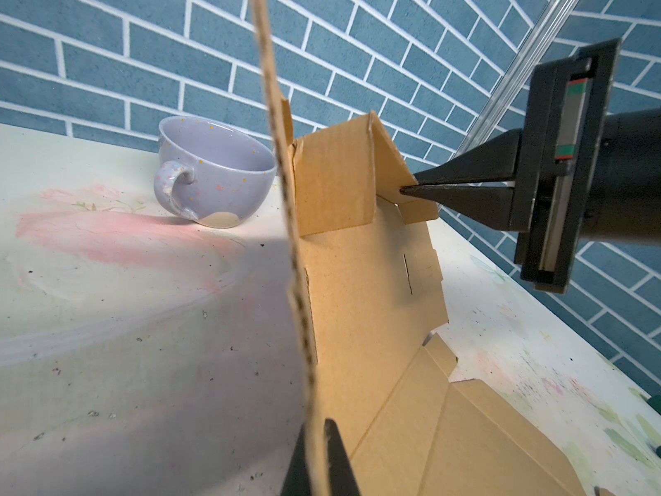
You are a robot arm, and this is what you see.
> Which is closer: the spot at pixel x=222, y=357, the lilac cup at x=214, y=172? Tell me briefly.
Closer: the spot at pixel x=222, y=357
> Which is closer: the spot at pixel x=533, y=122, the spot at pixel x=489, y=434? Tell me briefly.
Closer: the spot at pixel x=533, y=122
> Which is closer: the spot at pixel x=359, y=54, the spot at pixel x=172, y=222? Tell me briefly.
Closer: the spot at pixel x=172, y=222
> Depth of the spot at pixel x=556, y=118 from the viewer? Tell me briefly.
I'd say 13.8 cm.
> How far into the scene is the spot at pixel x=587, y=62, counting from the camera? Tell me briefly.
13.0 cm or so.
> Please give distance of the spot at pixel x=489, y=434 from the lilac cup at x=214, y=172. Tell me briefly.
They're about 32.7 cm apart.
